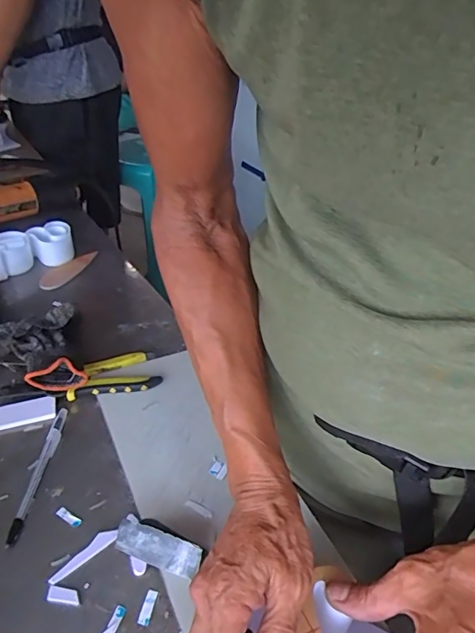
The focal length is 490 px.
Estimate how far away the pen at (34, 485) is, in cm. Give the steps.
Opposite edges: (66, 408), (6, 547)
Real span across the line of sight ≈ 14.3 cm
Apparent span = √((66 − 6)² + (547 − 408)²) = 151 px
Depth = focal length × real span ÷ apparent span = 490 × 14.3 ÷ 151 = 46.4 cm
